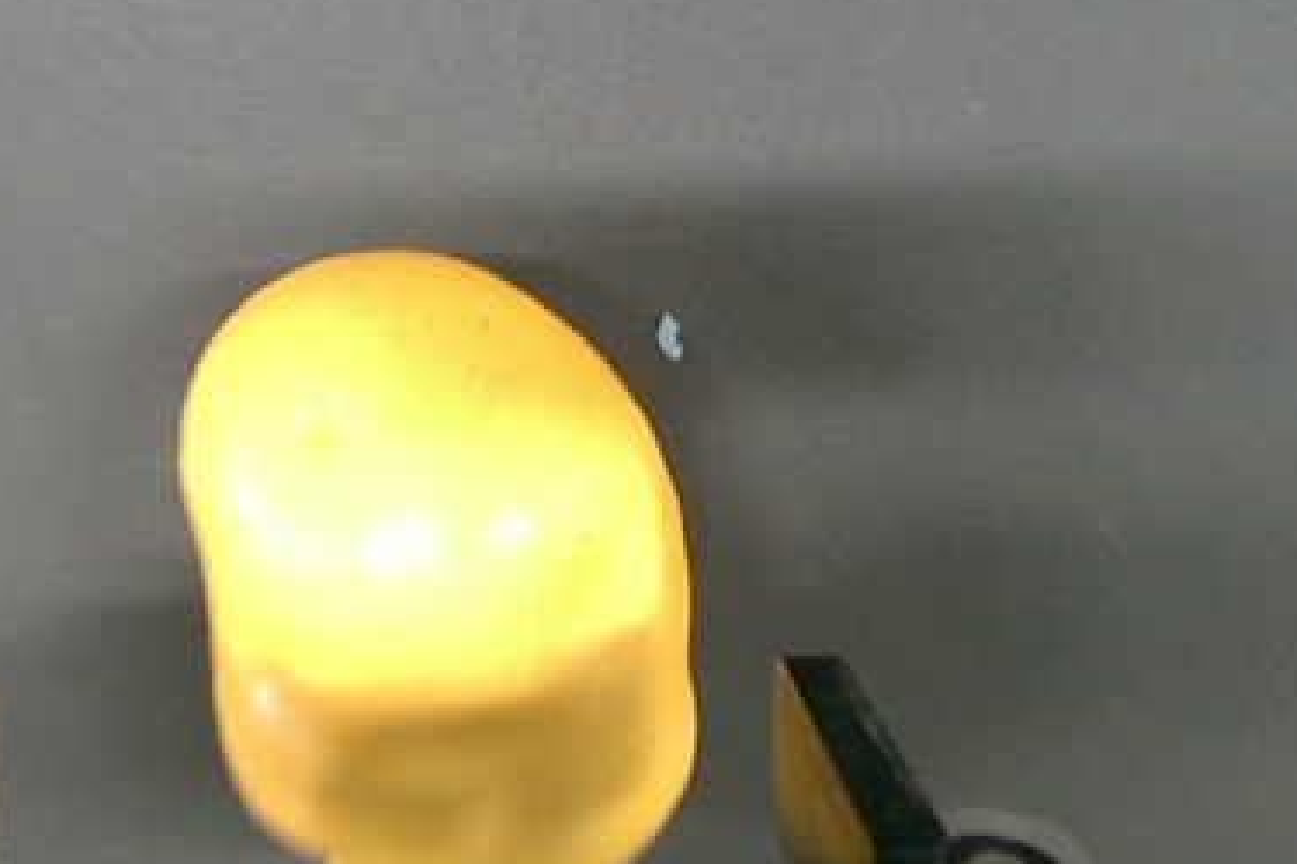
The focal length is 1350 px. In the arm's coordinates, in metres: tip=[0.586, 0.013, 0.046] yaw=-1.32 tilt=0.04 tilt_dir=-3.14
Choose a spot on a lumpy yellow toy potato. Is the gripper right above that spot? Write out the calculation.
Lumpy yellow toy potato: pixel (428, 484)
Going straight down, the gripper lands at: (387, 748)
Gap right in the picture ≈ 0.006 m
Gap up in the picture ≈ 0.035 m
Picture right, in the arm's axes = (cos(yaw), sin(yaw)) = (cos(-1.32), sin(-1.32)) = (0.248, -0.969)
Picture up, in the arm's axes = (-sin(yaw), cos(yaw)) = (0.969, 0.248)
Move = gap right * picture right + gap up * picture up = 0.006 * (0.248, -0.969) + 0.035 * (0.969, 0.248) = (0.035, 0.003) m
Target = tip + move = (0.586, 0.013) + (0.035, 0.003) = (0.621, 0.016) m
Distance to move = sqrt(0.035^2 + 0.003^2) = 0.035 m
Lined up (within 0.02 m)? 0.035 >= 0.02, so no
